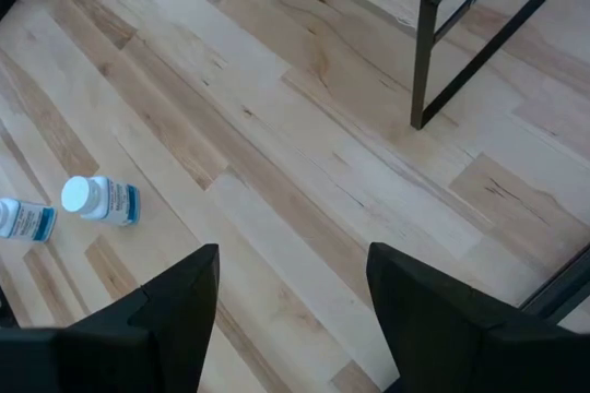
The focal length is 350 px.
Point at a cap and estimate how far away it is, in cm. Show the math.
Pixel: (79, 192)
Edges: (79, 176), (79, 212)
Span in pixels = 212 - 176 = 36 px
Real span ~ 3.9 cm
Distance from the camera = focal length * real span / span in pixels = 350 * 3.9 / 36 = 37.9 cm
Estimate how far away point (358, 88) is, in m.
0.37
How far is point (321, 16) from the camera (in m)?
0.41
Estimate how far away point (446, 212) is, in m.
0.32
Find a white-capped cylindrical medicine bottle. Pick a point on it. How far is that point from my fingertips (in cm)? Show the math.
Where the fingertips would meet: at (298, 261), depth ~ 10.9 cm
White-capped cylindrical medicine bottle: at (101, 198), depth ~ 38.6 cm
Ahead = object depth - fingertip depth = 38.6 - 10.9 = 27.7 cm
Right of the fingertips ~ -19.0 cm
Down from the fingertips ~ -2.2 cm
Distance = sqrt(ahead**2 + right**2 + down**2) = sqrt(27.7**2 + (-19.0)**2 + (-2.2)**2) = 33.7 cm
